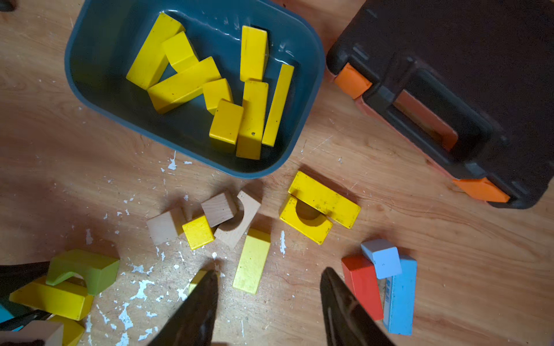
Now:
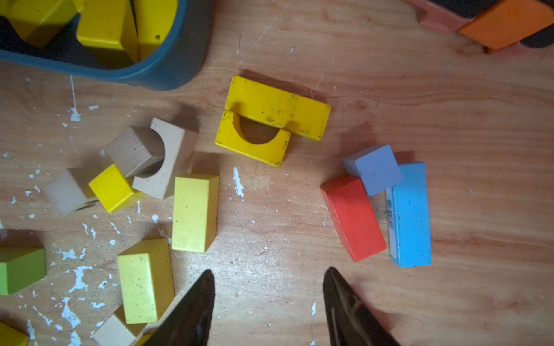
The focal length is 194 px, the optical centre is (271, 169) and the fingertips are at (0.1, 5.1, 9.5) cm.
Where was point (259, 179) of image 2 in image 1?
[299, 244]
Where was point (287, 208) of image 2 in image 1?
[314, 269]
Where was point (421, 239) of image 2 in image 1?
[407, 314]
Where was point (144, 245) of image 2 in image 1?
[202, 275]
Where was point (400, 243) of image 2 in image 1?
[392, 315]
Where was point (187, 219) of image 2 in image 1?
[249, 267]
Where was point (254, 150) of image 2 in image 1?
[306, 229]
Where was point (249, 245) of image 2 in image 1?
[281, 291]
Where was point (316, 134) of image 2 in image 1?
[347, 224]
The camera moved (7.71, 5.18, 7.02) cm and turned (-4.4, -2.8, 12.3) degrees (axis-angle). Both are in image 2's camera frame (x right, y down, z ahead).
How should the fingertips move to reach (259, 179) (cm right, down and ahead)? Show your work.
Match in image 1: (299, 244)
Lens distortion: small
With the camera's turn undone = (299, 244) rotated by (4.4, 2.8, -12.3) degrees = (321, 220)
Disparity in x = 321 - 259 = 62 px
Pixels from centre = 321 - 271 = 50 px
Depth = (focal length * move right - pixels from centre * move ahead) / disparity = (194 * 7.71 - 50 * 7.02) / 62 = (1495.74 - 351) / 62 = 1144.74 / 62 = 18.5 cm
Right of the camera = (x - centre x) * depth / focal length = (259 - 271) * 18.5 / 194 = -1.1 cm
Down from the camera = (y - centre y) * depth / focal length = (179 - 169) * 18.5 / 194 = 1.0 cm
From the fingertips = (right, down, depth) - fingertips = (-1.1, 1.0, 18.5) - (0.1, 5.1, 9.5) = (-1.2, -4.1, 9.0) cm
Between the fingers? no
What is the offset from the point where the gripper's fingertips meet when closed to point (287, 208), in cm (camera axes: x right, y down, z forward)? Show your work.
Match in image 1: (314, 269)
Lens distortion: small
With the camera's turn undone = (314, 269) rotated by (4.4, 2.8, -12.3) degrees = (341, 240)
Disparity in x = 341 - 287 = 54 px
Pixels from centre = 341 - 271 = 70 px
Depth = (focal length * move right - pixels from centre * move ahead) / disparity = (194 * 7.71 - 70 * 7.02) / 54 = (1495.74 - 491.4) / 54 = 1004.34 / 54 = 18.6 cm
Right of the camera: about 1.5 cm
Down from the camera: about 3.5 cm
From the fingertips = (right, down, depth) - fingertips = (1.5, 3.5, 18.6) - (0.1, 5.1, 9.5) = (1.4, -1.6, 9.1) cm
Between the fingers? no
